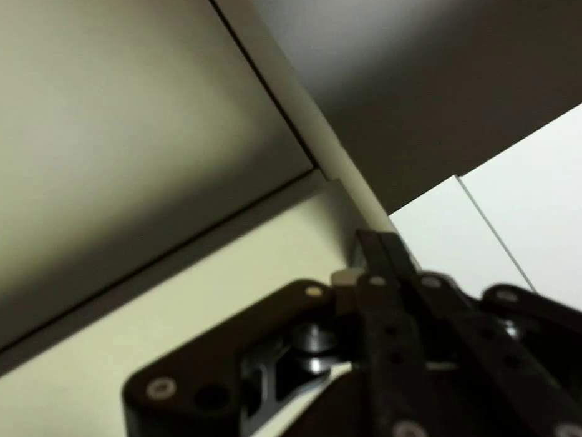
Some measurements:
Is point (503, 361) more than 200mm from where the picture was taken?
Nope.
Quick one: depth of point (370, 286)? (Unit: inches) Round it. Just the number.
5
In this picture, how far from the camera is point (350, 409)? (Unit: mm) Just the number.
83
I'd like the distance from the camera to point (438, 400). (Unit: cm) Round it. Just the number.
8
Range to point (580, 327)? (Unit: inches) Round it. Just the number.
4
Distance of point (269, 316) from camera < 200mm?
Yep.
